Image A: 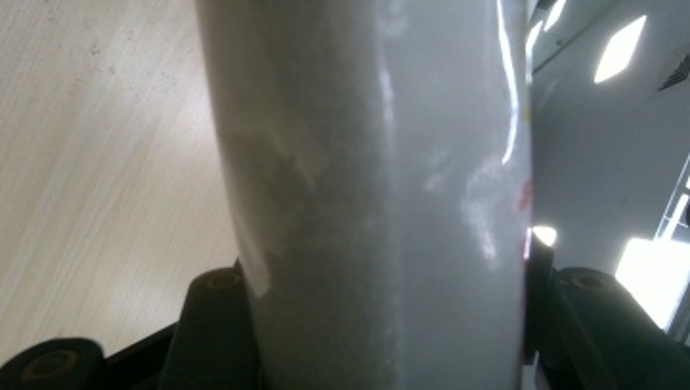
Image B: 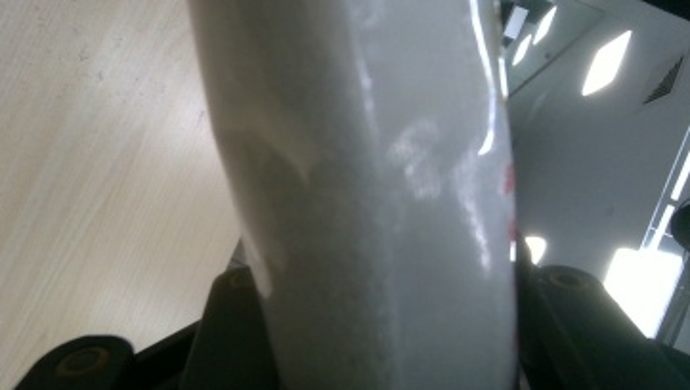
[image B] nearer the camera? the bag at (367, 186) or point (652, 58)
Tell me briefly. It's the bag at (367, 186).
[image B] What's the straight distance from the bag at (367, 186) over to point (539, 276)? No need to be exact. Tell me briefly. That's roughly 4 cm.
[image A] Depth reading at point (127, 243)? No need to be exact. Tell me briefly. Looks like 29 cm.
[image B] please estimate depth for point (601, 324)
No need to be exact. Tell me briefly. Roughly 7 cm from the viewpoint.
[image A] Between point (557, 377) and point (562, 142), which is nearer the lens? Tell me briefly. The nearer one is point (557, 377).
